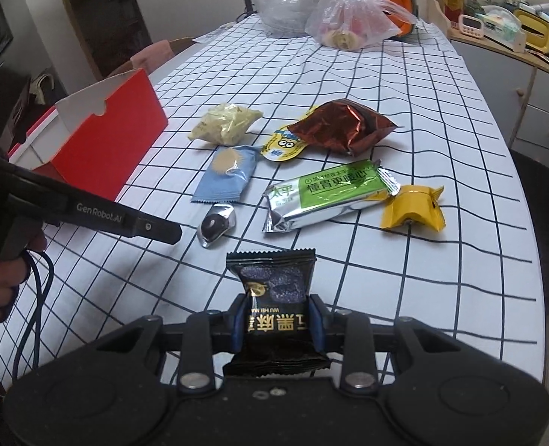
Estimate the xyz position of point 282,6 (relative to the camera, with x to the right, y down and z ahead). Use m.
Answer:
(0.016, -0.548, 0.551)

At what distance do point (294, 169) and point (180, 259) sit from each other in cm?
14.6

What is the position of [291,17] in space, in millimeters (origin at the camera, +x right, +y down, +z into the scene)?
(39, -522, 569)

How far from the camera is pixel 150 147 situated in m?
0.379

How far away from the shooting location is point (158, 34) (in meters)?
1.063

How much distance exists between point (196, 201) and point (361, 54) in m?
0.457

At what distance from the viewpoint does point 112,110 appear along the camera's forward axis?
295mm

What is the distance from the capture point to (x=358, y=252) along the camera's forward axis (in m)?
0.217

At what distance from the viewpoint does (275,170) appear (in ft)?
0.964

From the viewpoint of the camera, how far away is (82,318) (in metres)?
0.219

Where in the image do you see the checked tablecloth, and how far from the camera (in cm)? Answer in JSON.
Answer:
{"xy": [454, 279], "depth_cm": 18.3}

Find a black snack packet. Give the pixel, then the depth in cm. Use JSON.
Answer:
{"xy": [275, 310], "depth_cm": 12.2}

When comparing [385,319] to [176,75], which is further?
[176,75]

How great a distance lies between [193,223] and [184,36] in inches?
48.17

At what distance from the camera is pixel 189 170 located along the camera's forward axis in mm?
324

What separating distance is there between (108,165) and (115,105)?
8.0cm

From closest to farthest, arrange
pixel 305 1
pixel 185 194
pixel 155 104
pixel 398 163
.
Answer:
pixel 398 163, pixel 185 194, pixel 155 104, pixel 305 1

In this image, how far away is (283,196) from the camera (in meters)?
0.242

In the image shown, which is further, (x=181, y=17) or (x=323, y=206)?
(x=181, y=17)
